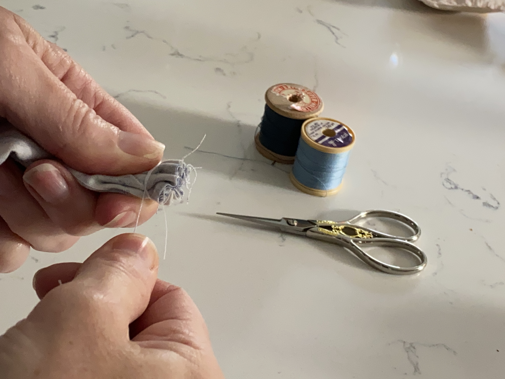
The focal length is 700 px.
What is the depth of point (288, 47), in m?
0.436
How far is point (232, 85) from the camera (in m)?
0.399
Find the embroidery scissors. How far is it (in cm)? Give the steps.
Position in the image: (353, 236)
Edge pixels: (217, 213), (423, 252)
Span in pixels = sqrt((423 - 217)^2 + (252 - 213)^2) = 210 px
Actual span ≈ 9.5 cm
Depth = focal length * actual span / span in pixels = 700 * 9.5 / 210 = 31.7 cm
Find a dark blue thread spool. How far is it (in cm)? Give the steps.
Position in the image: (285, 120)
Edge pixels: (268, 158), (300, 86)
Span in pixels = sqrt((300 - 268)^2 + (158 - 86)^2) = 79 px
Actual span ≈ 3.9 cm
Depth = focal length * actual span / span in pixels = 700 * 3.9 / 79 = 34.6 cm
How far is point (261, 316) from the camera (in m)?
0.284
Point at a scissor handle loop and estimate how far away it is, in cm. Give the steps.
Position in the image: (373, 241)
Edge pixels: (306, 231), (425, 265)
Span in pixels = sqrt((425 - 306)^2 + (265 - 231)^2) = 124 px
Actual span ≈ 5.6 cm
Depth = focal length * actual span / span in pixels = 700 * 5.6 / 124 = 31.6 cm
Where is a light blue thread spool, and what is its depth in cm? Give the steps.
Position in the image: (321, 156)
Edge pixels: (310, 194), (333, 119)
Span in pixels = sqrt((333 - 310)^2 + (194 - 119)^2) = 78 px
Actual span ≈ 3.7 cm
Depth = focal length * actual span / span in pixels = 700 * 3.7 / 78 = 33.2 cm
